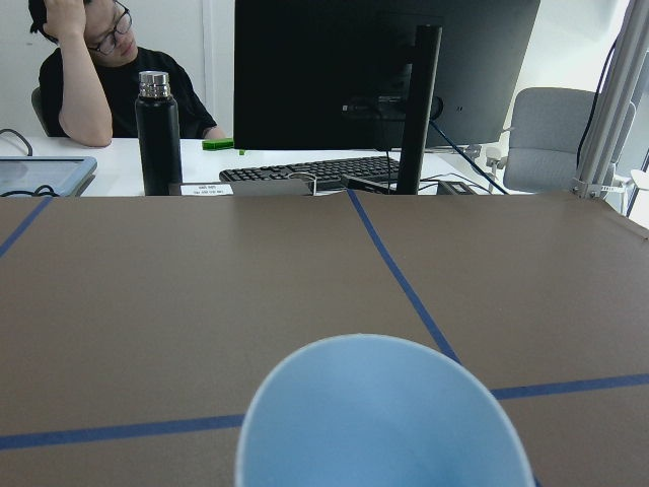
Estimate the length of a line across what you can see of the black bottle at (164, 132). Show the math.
True size ~ 6.8 cm
Edges: (138, 135), (179, 131)
Apparent size = sqrt((179 - 138)**2 + (135 - 131)**2) = 41 px
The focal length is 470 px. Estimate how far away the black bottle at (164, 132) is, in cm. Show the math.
Depth = focal length * true size / apparent size = 470 * 6.8 / 41 = 78.0 cm
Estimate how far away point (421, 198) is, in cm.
68.5
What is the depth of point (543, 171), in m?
1.902
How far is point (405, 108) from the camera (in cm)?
78.5
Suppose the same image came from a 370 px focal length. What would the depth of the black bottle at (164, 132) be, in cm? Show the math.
Depth = focal length * true size / apparent size = 370 * 6.8 / 41 = 61.4 cm
